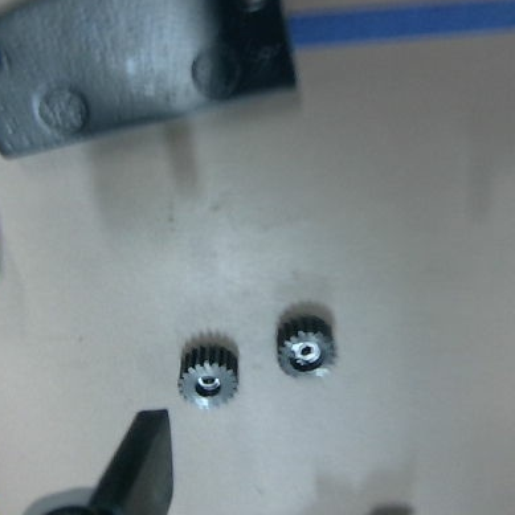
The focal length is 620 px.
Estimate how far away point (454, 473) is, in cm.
27.6
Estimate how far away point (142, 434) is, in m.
0.125
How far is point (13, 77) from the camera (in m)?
0.171
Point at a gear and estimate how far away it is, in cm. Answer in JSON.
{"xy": [211, 366], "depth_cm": 22.6}
